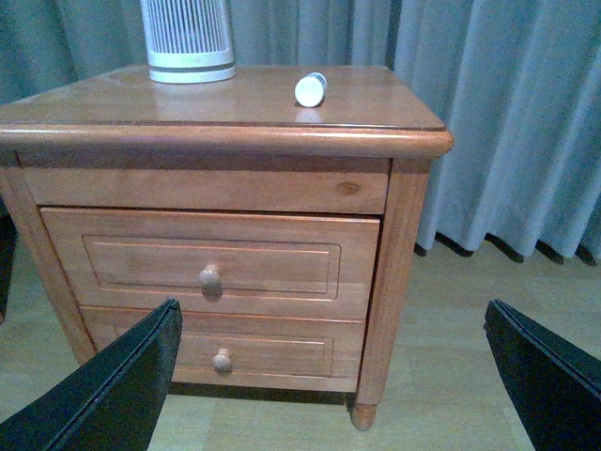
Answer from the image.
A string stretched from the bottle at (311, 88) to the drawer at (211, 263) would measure 220 millimetres.
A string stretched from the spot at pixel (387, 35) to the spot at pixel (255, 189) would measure 581 millimetres.
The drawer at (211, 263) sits 430 millimetres from the camera.
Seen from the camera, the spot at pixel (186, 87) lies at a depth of 508 millimetres.
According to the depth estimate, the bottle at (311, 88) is 377 millimetres from the camera.
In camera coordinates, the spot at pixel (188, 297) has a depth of 461 millimetres.
